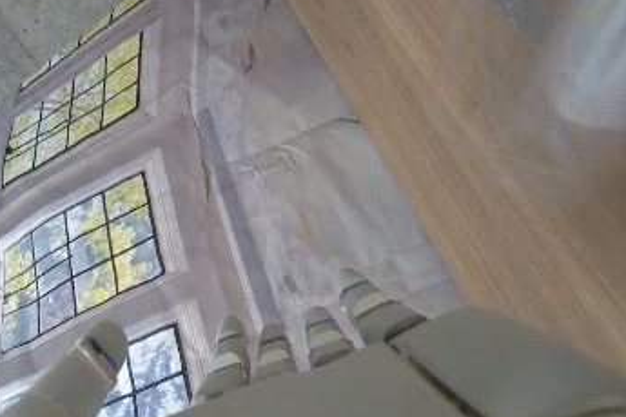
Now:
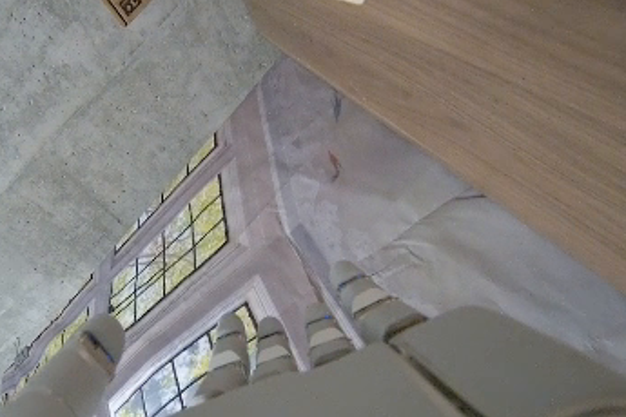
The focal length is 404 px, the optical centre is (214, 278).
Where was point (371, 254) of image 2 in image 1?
[259, 151]
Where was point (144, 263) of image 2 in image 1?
[49, 109]
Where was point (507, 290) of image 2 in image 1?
[348, 206]
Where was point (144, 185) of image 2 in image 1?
[62, 21]
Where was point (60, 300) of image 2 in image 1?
out of view
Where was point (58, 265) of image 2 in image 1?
out of view
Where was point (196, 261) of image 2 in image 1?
[103, 121]
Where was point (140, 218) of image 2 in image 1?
[52, 58]
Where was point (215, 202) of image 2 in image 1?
[131, 61]
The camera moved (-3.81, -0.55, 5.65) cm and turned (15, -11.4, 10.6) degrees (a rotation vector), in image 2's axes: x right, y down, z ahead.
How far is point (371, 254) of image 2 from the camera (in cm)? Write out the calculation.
In image 1: (259, 151)
Lens distortion: small, but non-square pixels can throw off triangulation
Estimated depth ≈ 48.8 cm
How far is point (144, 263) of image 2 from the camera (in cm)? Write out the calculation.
In image 1: (49, 109)
Lens distortion: small, but non-square pixels can throw off triangulation
Estimated depth ≈ 76.2 cm
